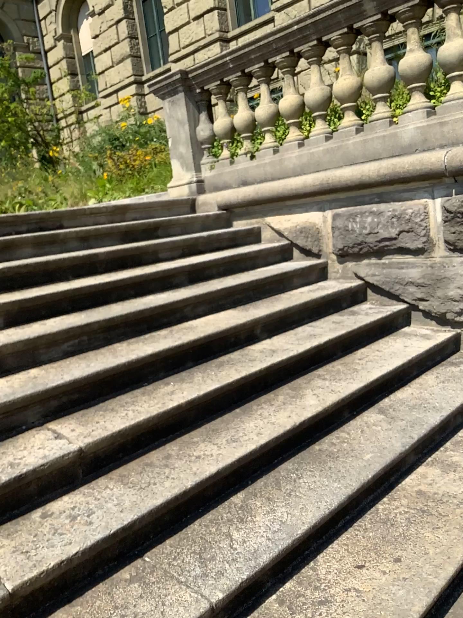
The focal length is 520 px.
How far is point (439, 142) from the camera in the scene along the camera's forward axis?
3127mm

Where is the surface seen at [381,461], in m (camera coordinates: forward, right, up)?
(2.05, 0.60, -0.63)

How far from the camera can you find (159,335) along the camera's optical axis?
2627mm

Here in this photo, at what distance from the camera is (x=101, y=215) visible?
385 cm

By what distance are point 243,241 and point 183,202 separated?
0.62 metres

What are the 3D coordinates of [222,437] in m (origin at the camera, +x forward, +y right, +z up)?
(2.05, -0.03, -0.53)

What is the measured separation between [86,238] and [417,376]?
227 centimetres

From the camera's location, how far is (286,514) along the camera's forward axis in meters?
1.74

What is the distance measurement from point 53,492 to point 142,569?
16.7 inches

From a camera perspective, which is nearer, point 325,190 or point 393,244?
point 393,244

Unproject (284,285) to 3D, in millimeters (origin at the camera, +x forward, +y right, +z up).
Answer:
(3588, 375, 120)

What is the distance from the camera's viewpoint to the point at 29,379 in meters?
2.08

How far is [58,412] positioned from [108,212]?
2.13 m

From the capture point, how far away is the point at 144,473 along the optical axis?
1.84 metres

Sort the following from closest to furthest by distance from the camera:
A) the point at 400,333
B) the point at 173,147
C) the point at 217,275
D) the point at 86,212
the point at 400,333 → the point at 217,275 → the point at 86,212 → the point at 173,147

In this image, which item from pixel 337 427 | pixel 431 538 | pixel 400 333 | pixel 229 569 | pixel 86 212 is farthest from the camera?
pixel 86 212

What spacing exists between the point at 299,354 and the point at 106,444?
124cm

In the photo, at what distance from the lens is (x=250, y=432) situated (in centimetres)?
207

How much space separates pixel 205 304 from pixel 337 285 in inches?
33.2

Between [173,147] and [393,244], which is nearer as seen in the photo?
[393,244]

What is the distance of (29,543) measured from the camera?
148cm

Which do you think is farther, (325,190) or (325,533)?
(325,190)

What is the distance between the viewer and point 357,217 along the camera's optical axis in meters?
3.39
